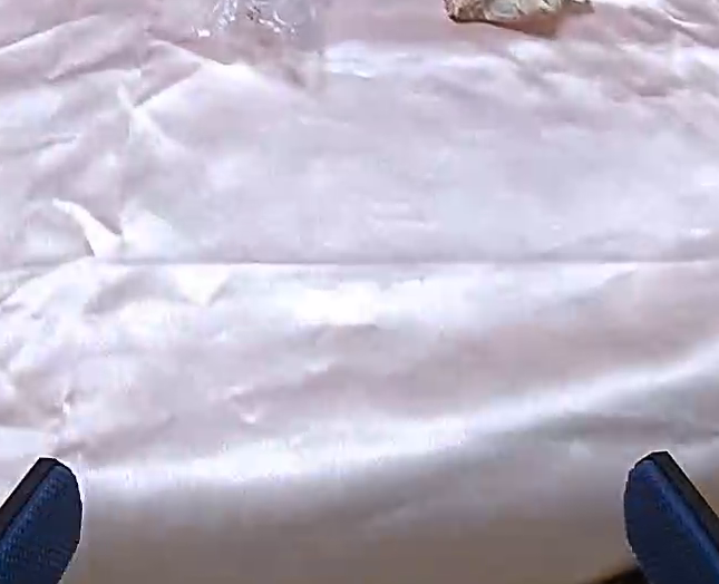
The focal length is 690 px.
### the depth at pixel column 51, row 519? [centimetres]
9.9 cm

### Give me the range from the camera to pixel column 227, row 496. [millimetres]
156 mm

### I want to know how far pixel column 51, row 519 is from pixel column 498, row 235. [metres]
0.161 m

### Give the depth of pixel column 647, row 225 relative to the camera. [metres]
0.230 m

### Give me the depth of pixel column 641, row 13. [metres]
0.317 m

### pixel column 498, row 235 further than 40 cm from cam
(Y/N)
N

